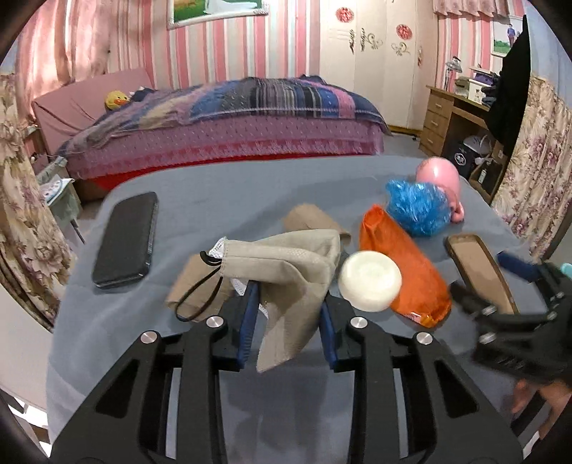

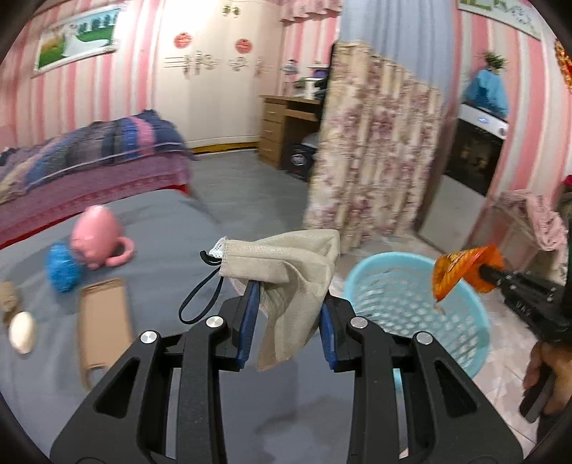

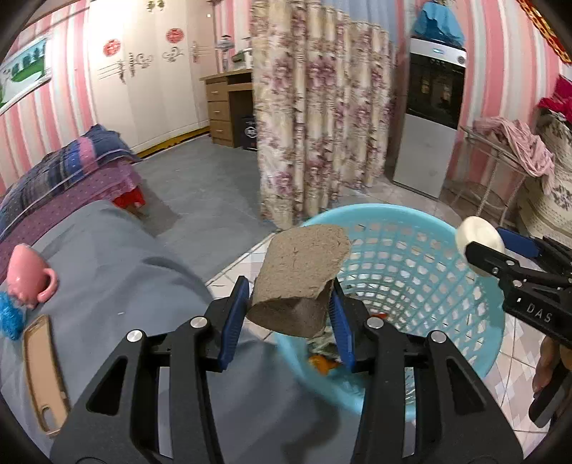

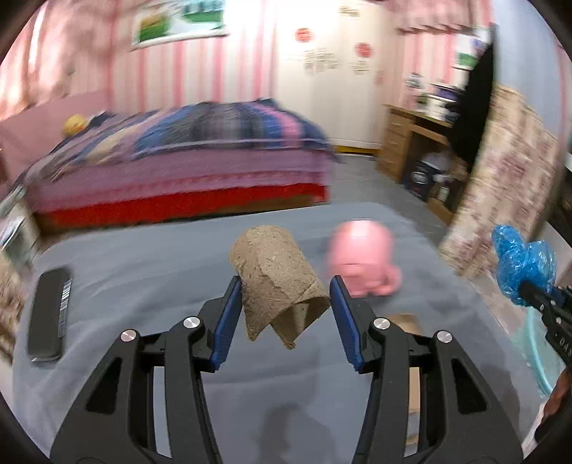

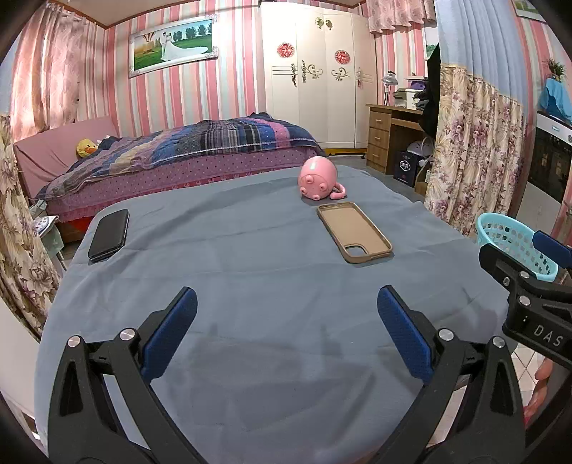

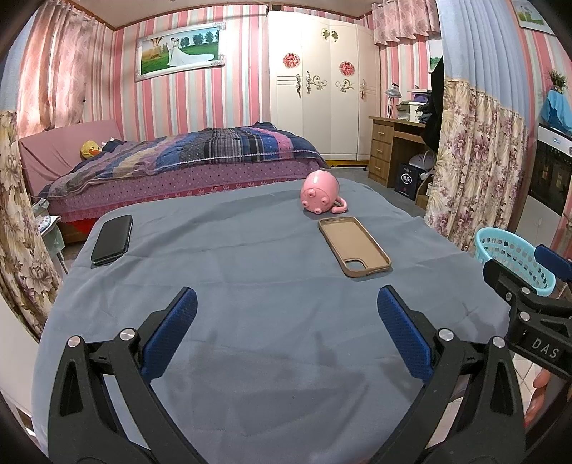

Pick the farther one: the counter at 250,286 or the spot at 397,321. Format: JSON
{"value": "counter at 250,286"}
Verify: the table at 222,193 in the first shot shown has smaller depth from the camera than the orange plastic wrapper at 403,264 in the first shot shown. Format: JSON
{"value": false}
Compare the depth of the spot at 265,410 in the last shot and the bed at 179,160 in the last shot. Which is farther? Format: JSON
{"value": "bed at 179,160 in the last shot"}
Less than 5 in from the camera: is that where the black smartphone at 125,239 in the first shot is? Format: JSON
{"value": false}
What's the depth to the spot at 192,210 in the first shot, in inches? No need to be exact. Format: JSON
{"value_in": 11}
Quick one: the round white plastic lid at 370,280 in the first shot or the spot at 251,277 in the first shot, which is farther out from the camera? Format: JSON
{"value": "round white plastic lid at 370,280 in the first shot"}
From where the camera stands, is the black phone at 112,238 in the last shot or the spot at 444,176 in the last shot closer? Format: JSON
{"value": "black phone at 112,238 in the last shot"}
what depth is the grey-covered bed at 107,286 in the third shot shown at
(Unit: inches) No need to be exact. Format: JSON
{"value_in": 7}
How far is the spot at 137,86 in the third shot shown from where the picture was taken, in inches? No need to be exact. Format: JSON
{"value_in": 62}
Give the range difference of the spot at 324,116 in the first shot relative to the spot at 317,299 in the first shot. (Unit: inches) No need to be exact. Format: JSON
{"value_in": 35}
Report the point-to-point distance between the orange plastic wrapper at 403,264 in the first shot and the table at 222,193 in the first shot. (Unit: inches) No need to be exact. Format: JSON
{"value_in": 10}
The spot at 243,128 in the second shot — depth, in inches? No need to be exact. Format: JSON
{"value_in": 101}
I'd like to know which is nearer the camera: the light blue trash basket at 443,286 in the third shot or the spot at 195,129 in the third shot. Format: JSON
{"value": "light blue trash basket at 443,286 in the third shot"}
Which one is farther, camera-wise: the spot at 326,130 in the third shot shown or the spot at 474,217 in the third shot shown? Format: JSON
{"value": "spot at 326,130 in the third shot shown"}
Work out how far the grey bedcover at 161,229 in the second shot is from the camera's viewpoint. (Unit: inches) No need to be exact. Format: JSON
{"value_in": 13}
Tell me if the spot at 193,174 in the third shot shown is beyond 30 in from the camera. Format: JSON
{"value": true}
